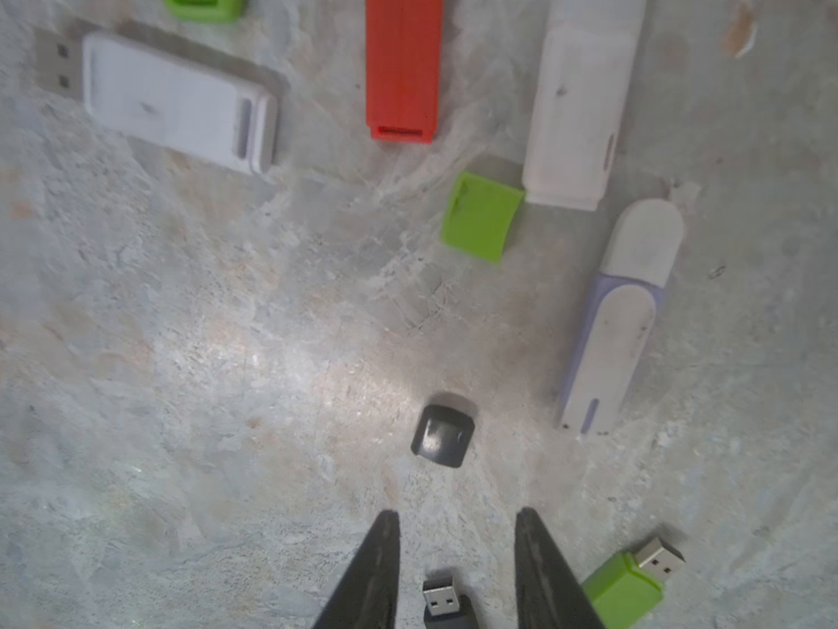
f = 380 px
1. What's the distance to the marble-patterned tabletop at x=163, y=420 from the camera position?
About 13.1 centimetres.
2. depth of the small black plastic cap
About 12.4 centimetres from the camera.
3. What would you say the width of the small black plastic cap is?
1.8 centimetres
4. Estimate the distance from the camera to the black usb drive.
15.1 centimetres, roughly.
